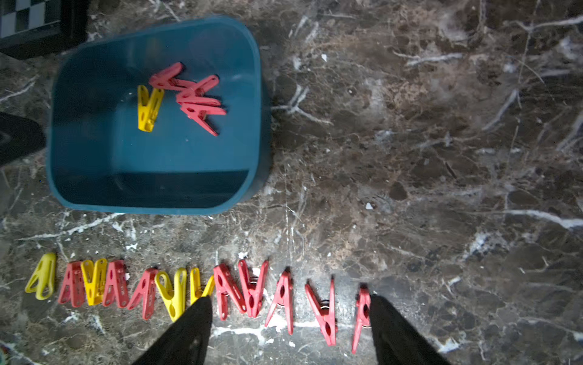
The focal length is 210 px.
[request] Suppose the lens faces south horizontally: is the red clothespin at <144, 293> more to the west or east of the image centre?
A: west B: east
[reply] B
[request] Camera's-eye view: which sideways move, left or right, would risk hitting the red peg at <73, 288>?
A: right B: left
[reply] B
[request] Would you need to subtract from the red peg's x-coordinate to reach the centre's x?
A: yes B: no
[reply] B
